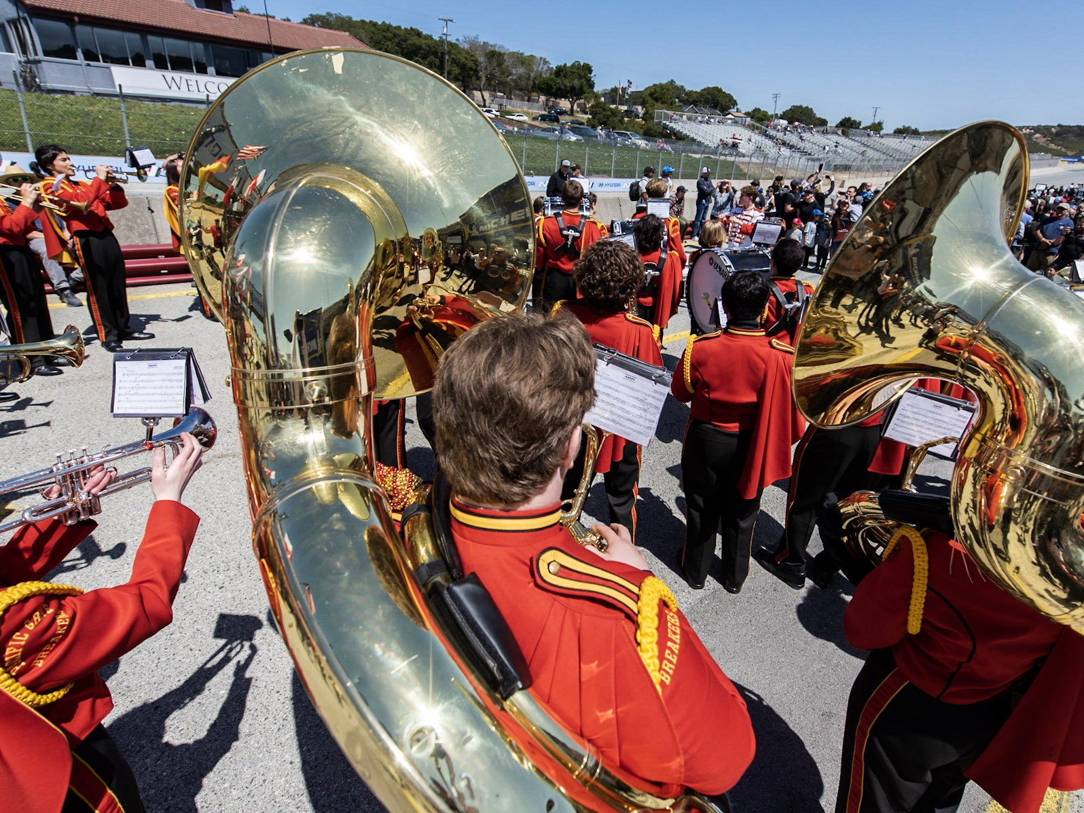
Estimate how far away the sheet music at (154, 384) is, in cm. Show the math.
Edges: (113, 384), (188, 384)
Actual size ≈ 26.0 cm
Apparent size = 188 − 113 = 75 px
Focal length ≈ 590 px
Depth = focal length × actual size ÷ apparent size = 590 × 26.0 ÷ 75 = 204.5 cm
